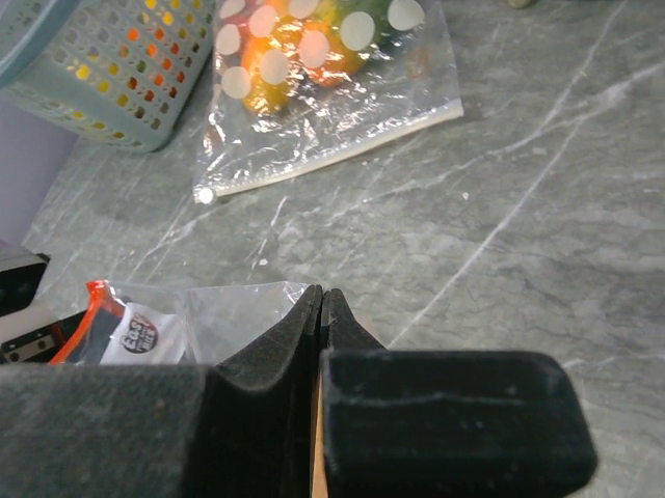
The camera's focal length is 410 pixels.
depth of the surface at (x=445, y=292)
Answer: Approximately 10.5 in
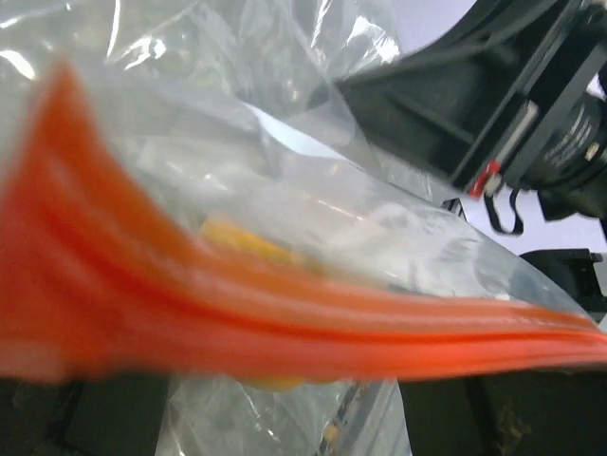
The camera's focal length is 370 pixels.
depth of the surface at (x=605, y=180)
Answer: Approximately 8.3 in
